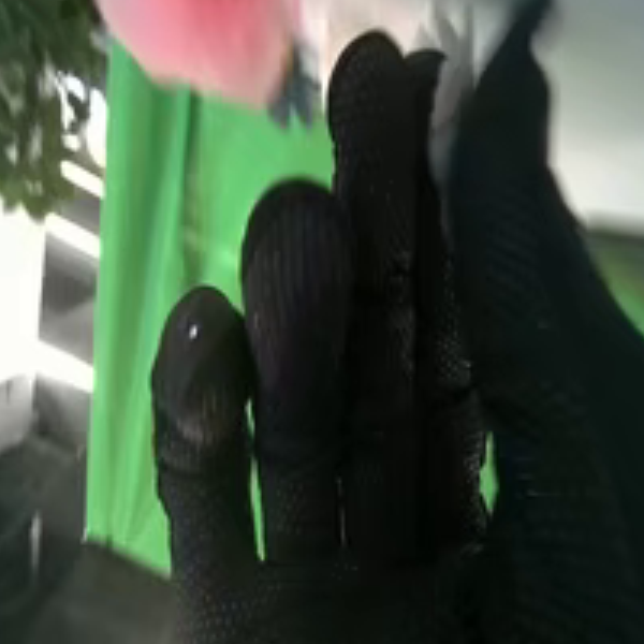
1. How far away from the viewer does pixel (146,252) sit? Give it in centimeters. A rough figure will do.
About 129 centimeters
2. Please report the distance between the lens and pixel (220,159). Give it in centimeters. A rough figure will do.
About 123 centimeters
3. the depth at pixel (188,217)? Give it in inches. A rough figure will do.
About 50 inches
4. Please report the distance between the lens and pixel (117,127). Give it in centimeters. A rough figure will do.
About 119 centimeters
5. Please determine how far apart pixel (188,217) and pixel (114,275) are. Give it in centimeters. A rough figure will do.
About 28 centimeters
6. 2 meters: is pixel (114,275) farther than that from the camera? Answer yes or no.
No
